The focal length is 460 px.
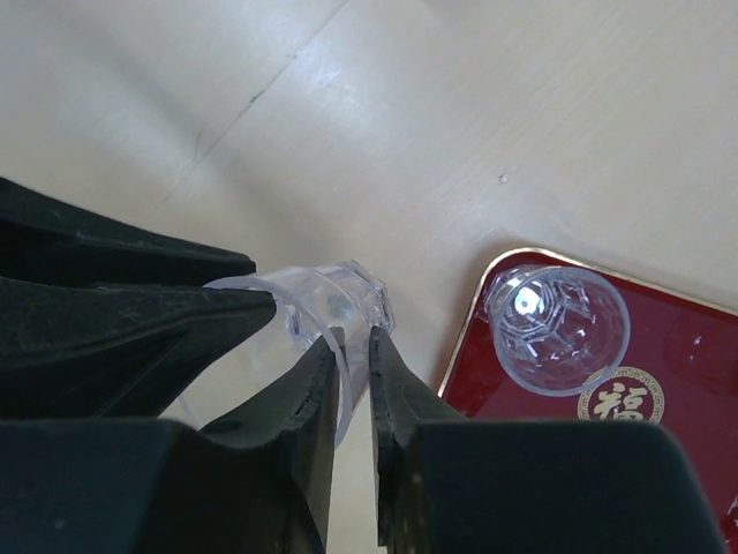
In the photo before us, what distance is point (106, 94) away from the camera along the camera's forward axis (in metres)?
0.28

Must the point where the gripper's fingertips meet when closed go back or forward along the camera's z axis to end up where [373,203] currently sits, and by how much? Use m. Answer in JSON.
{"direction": "forward", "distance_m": 0.132}

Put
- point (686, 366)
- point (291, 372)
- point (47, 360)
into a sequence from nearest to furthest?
point (47, 360) < point (291, 372) < point (686, 366)

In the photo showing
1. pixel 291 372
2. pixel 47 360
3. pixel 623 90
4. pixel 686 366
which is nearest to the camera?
pixel 47 360

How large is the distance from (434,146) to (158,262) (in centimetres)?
19.0

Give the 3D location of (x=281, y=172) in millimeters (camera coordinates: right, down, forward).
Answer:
(-55, -66, 281)

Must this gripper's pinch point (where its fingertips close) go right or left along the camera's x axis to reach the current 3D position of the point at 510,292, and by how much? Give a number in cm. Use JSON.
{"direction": "right", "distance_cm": 8.9}

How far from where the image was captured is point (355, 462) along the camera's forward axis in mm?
314

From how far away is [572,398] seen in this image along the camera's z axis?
295 millimetres

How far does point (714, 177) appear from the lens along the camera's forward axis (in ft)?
0.88

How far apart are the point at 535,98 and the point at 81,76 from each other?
27.5 cm

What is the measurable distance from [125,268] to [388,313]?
0.597ft

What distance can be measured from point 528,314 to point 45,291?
250 millimetres

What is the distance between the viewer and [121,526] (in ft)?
0.10

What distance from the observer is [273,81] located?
271 millimetres

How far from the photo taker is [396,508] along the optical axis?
0.06 m

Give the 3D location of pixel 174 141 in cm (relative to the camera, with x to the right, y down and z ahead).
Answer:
(-12.2, -8.6, 28.0)

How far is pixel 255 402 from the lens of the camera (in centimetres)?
8.7

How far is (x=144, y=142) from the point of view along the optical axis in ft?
0.92

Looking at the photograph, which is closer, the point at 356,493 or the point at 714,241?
the point at 714,241

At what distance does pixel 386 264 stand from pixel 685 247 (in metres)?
0.18

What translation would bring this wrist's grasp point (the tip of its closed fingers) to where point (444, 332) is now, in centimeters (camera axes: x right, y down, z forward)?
(5.2, 1.5, 14.5)

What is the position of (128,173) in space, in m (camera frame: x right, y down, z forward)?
(-0.153, -0.067, 0.285)

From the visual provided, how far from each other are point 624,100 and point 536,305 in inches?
5.10

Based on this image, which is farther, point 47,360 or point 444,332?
point 444,332

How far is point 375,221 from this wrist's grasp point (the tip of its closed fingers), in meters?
0.14
